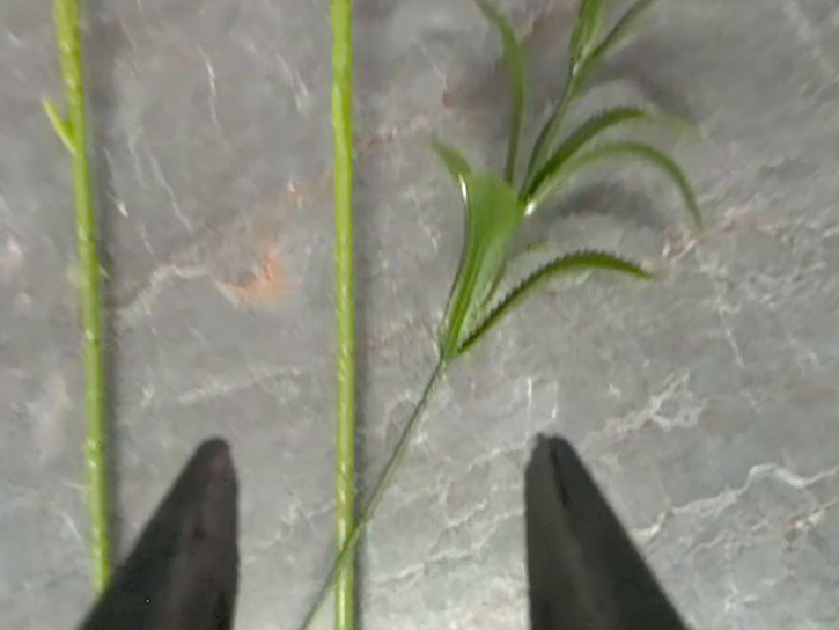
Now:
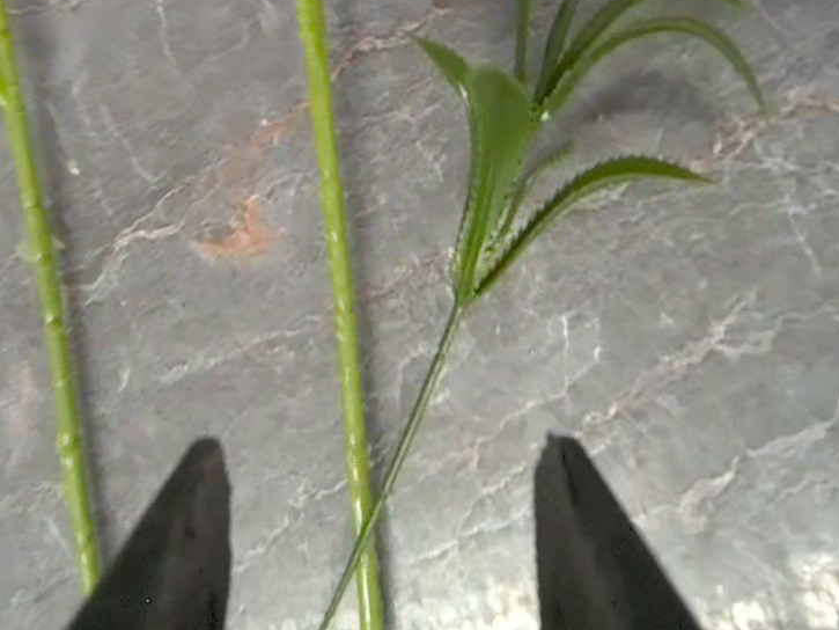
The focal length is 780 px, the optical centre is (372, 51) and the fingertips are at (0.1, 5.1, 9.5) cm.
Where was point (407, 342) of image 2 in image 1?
[396, 388]
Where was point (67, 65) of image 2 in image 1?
[126, 119]
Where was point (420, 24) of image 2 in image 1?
[430, 120]
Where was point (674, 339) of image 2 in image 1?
[618, 407]
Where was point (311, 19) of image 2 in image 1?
[342, 108]
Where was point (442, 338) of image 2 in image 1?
[426, 388]
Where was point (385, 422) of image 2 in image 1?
[372, 454]
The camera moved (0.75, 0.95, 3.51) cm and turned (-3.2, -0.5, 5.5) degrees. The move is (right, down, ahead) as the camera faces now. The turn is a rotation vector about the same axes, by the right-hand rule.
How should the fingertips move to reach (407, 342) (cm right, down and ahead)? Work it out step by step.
Match in image 1: (396, 388)
Lens distortion: small, but non-square pixels can throw off triangulation
Depth by eye ≈ 17.2 cm
Right of the camera ≈ 0.8 cm
Down from the camera ≈ 6.0 cm
From the fingertips = (right, down, depth) − fingertips = (0.8, 6.0, 17.2) − (0.1, 5.1, 9.5) = (0.7, 0.9, 7.7) cm
If I closed now, would that point be between the fingertips? no
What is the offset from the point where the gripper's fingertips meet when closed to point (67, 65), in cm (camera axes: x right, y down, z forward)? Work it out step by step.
Match in image 1: (126, 119)
Lens distortion: small
Corrected for the turn = (126, 119) rotated by (3.2, 0.5, -5.5) degrees = (140, 98)
Parallax in x = 140 − 67 = 73 px
Pixels from centre = 140 − 372 = -232 px
Depth = (focal length × move right − pixels from centre × move ahead) ÷ parallax = (780 × 0.75 − (-232) × 3.51) ÷ 73 = (585 − (-814.32)) ÷ 73 = 1399.32 ÷ 73 = 19.2 cm
Right of the camera = (x − centre x) × depth ÷ focal length = (67 − 372) × 19.2 ÷ 780 = -7.5 cm
Down from the camera = (y − centre y) × depth ÷ focal length = (65 − 51) × 19.2 ÷ 780 = 0.3 cm
From the fingertips = (right, down, depth) − fingertips = (-7.5, 0.3, 19.2) − (0.1, 5.1, 9.5) = (-7.6, -4.8, 9.7) cm
If I closed now, would that point be between the fingertips? no
